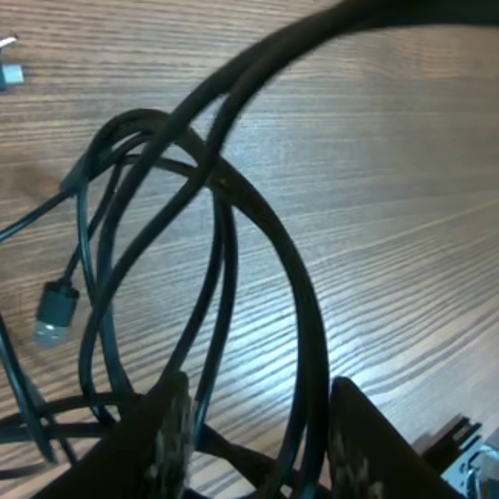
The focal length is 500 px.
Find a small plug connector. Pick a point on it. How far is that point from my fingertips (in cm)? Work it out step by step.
Where the fingertips would meet: at (259, 400), depth ~ 9.5 cm
Small plug connector: at (57, 301), depth ~ 22.0 cm
Ahead = object depth - fingertip depth = 22.0 - 9.5 = 12.5 cm
Right of the fingertips ~ -9.1 cm
Down from the fingertips ~ 0.1 cm
Total distance = sqrt(ahead**2 + right**2 + down**2) = sqrt(12.5**2 + (-9.1)**2 + 0.1**2) = 15.5 cm
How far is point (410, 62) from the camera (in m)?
0.38
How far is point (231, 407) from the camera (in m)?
0.30
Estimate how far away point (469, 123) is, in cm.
44.8
